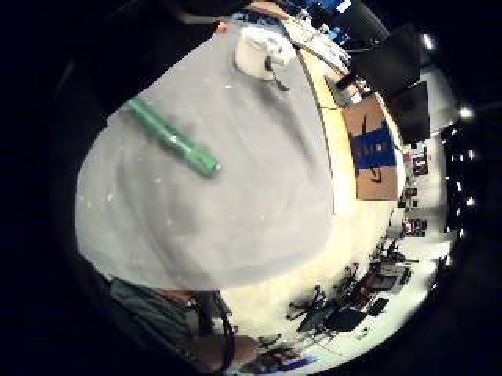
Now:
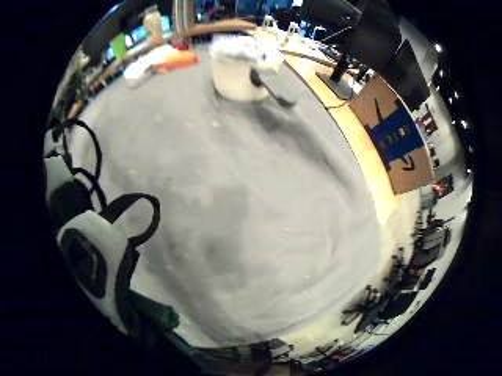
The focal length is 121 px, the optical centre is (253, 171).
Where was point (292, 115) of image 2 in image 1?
[285, 98]
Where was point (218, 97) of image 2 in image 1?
[235, 67]
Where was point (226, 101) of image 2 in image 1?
[240, 71]
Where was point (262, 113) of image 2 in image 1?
[264, 89]
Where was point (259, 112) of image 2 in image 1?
[263, 88]
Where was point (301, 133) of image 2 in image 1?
[288, 113]
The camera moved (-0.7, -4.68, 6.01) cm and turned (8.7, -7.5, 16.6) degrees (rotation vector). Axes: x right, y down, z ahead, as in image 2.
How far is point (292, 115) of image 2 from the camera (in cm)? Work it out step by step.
Match in image 1: (285, 98)
Lens distortion: too large to triangulate
Estimated depth ≈ 20.9 cm
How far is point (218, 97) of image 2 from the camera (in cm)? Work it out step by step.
Match in image 1: (235, 67)
Lens distortion: too large to triangulate
Estimated depth ≈ 19.3 cm
